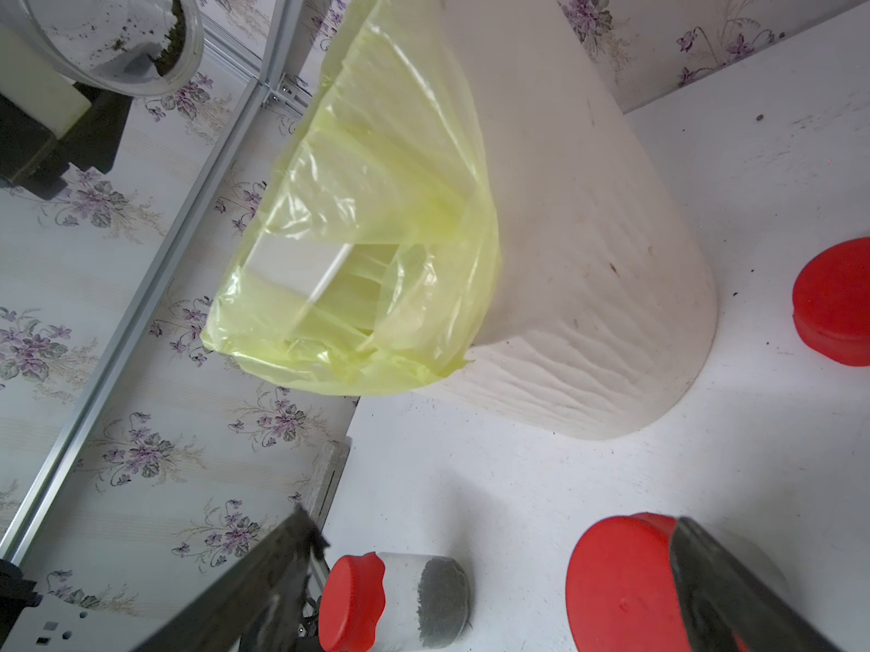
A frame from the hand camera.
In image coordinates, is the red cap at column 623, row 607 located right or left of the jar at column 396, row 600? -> right
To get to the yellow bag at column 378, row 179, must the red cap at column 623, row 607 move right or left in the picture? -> left
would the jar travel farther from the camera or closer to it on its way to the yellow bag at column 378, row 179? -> closer
